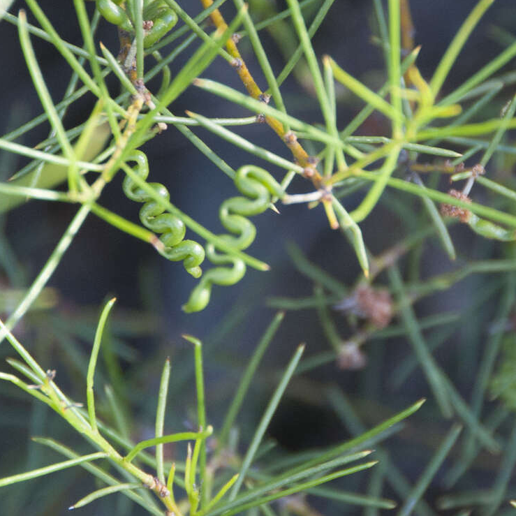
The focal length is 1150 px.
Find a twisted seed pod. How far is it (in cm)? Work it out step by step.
Position in the image: (242, 231)
Opposite edges: (199, 311), (264, 171)
Size in pixels = sqrt((264 - 199)^2 + (311 - 171)^2) = 154 px
Actual size: about 2.2 cm
Distance from the camera = focal length * actual size / size in pixels = 1150 * 2.2 / 154 = 16.4 cm
